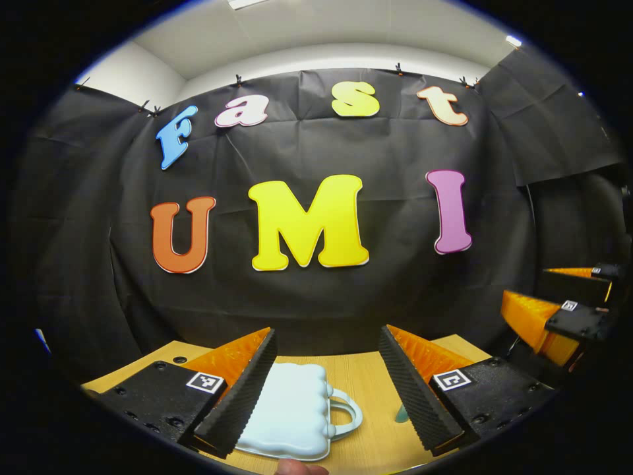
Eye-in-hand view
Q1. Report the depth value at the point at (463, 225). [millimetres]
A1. Maybe 530 millimeters.

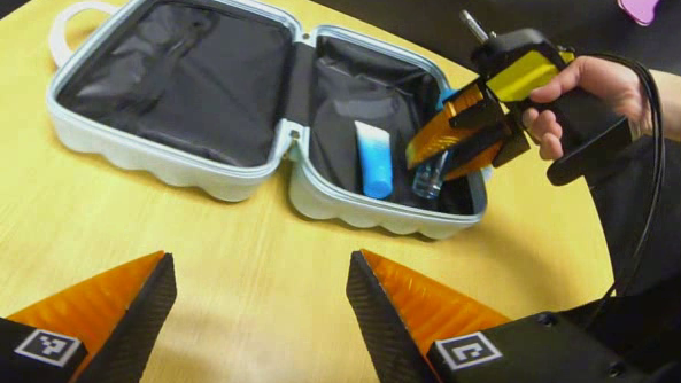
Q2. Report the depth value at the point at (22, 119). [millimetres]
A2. Maybe 233 millimeters.

